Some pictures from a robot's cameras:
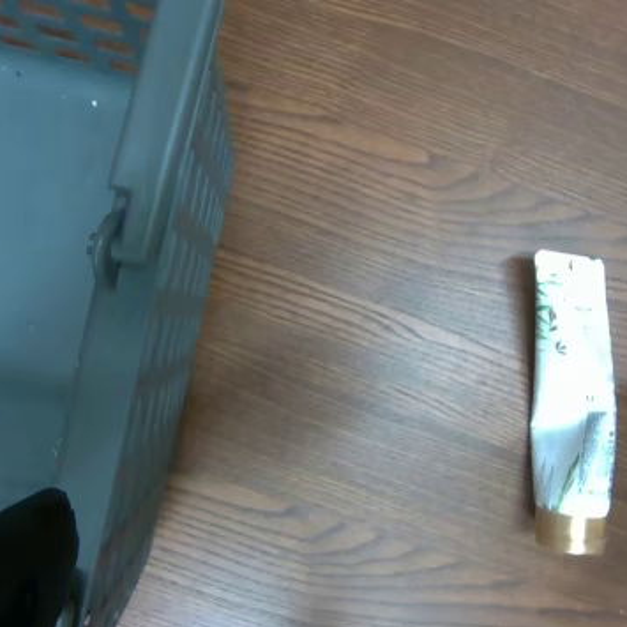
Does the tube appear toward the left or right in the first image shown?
right
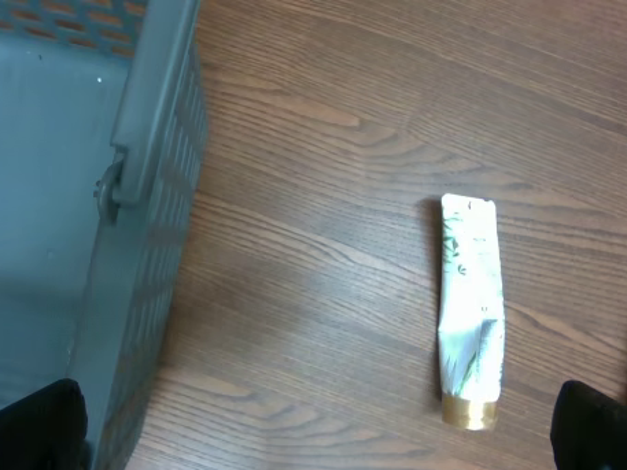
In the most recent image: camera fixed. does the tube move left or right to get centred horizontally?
left
